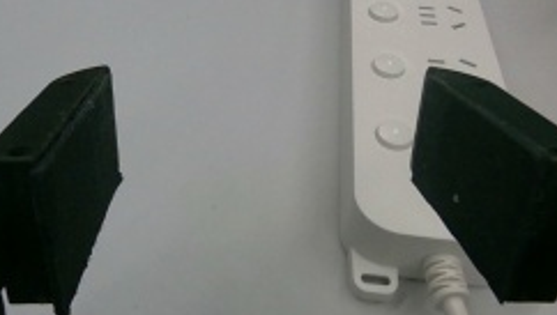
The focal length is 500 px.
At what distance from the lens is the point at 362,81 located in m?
0.23

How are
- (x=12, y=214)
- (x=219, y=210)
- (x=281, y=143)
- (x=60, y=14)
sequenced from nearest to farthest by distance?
(x=12, y=214)
(x=219, y=210)
(x=281, y=143)
(x=60, y=14)

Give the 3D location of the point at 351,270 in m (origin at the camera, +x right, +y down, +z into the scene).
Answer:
(0.027, 0.043, 0.197)

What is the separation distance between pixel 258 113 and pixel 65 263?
18.1 cm

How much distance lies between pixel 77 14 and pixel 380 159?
8.59 inches

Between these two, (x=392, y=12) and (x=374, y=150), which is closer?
(x=374, y=150)

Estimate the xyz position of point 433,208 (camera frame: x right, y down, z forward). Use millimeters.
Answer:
(32, 10, 107)

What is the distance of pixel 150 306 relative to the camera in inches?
7.47

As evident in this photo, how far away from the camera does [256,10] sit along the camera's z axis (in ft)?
1.02

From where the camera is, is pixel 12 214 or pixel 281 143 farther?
pixel 281 143

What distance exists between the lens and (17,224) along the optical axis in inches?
2.83

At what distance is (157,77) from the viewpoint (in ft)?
0.89

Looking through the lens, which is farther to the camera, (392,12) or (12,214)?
(392,12)

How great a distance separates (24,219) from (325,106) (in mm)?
200

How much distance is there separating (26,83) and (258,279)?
0.17 m

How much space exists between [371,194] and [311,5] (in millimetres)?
165

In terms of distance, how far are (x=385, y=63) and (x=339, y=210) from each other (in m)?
0.07

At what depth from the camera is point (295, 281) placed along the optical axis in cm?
20.0

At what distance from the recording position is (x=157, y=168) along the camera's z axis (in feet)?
0.76

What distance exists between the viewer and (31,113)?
0.269 feet

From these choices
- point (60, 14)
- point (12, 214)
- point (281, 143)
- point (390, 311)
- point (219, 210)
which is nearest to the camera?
point (12, 214)

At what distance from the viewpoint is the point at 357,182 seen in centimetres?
19.4

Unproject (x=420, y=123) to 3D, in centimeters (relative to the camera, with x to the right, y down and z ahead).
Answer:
(3.0, -0.8, 11.0)
